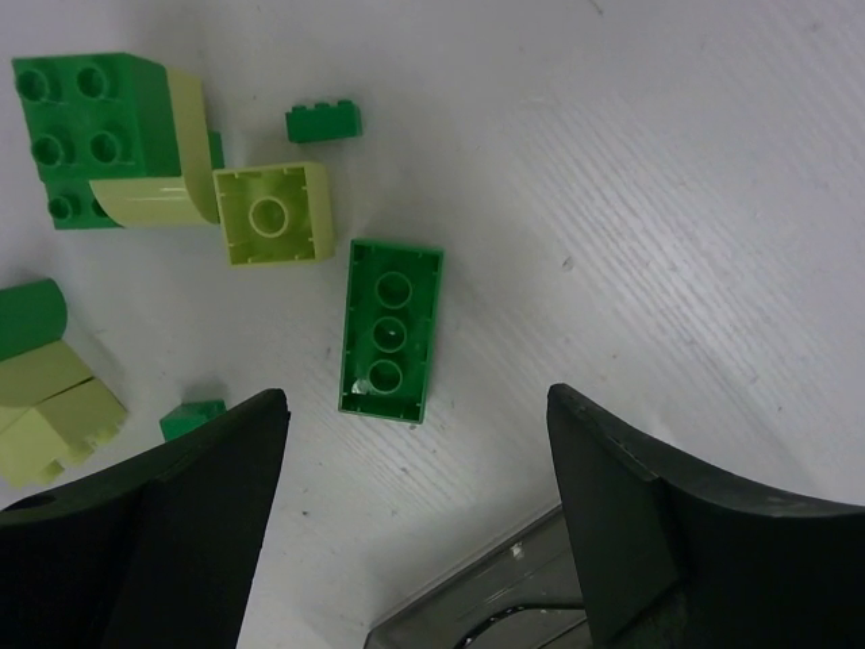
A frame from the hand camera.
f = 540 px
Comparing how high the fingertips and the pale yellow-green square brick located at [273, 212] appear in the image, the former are lower.
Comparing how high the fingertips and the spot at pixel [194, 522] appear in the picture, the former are higher.
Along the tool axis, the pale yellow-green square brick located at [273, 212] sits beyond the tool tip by 2 inches.
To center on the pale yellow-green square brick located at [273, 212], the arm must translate left.
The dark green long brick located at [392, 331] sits 2 inches from the gripper's fingertips.
